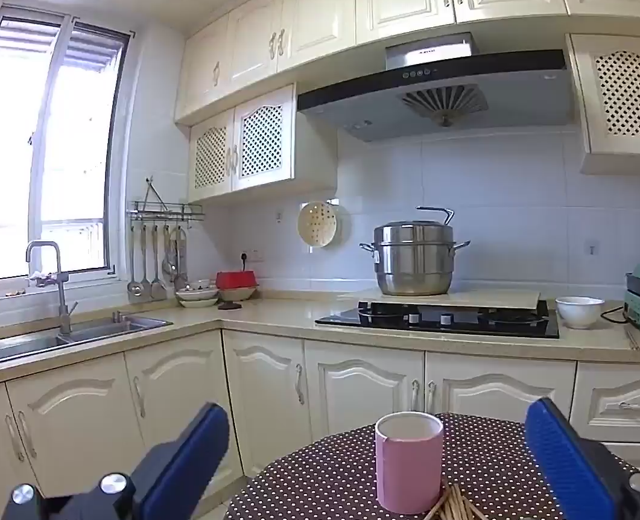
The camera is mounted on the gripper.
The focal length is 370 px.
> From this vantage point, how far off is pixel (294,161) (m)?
1.46 metres
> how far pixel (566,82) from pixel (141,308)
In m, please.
1.89 metres
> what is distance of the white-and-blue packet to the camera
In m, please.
The camera can't see the white-and-blue packet from here.
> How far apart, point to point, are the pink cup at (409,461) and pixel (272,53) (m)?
1.53 metres
